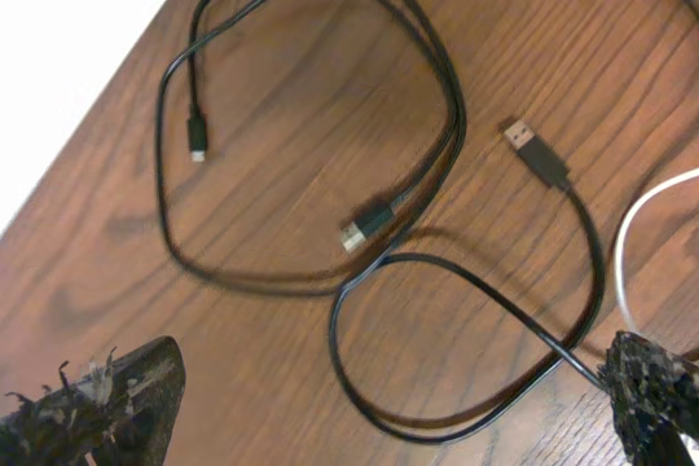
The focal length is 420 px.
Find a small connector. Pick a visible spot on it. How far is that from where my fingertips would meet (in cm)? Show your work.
Where the fingertips would meet: pixel (386, 385), depth ≈ 9.5 cm
Small connector: pixel (372, 219), depth ≈ 24.9 cm
Ahead = object depth - fingertip depth = 24.9 - 9.5 = 15.4 cm
Right of the fingertips ≈ -0.9 cm
Down from the fingertips ≈ -4.2 cm
Distance = sqrt(ahead^2 + right^2 + down^2) = sqrt(15.4^2 + (-0.9)^2 + (-4.2)^2) = 16.0 cm
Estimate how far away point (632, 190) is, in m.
0.230
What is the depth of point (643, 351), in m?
0.082
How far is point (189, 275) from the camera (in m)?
0.277
